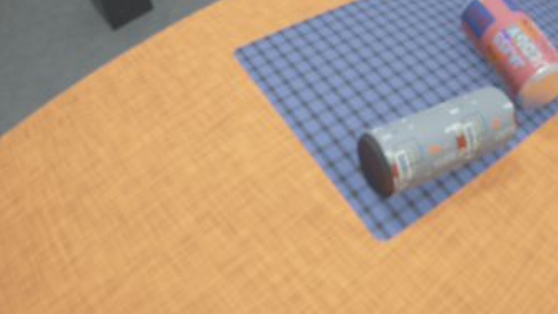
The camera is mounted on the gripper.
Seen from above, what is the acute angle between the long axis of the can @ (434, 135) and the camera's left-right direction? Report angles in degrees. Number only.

22

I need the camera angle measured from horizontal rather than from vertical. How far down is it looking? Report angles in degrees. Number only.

58

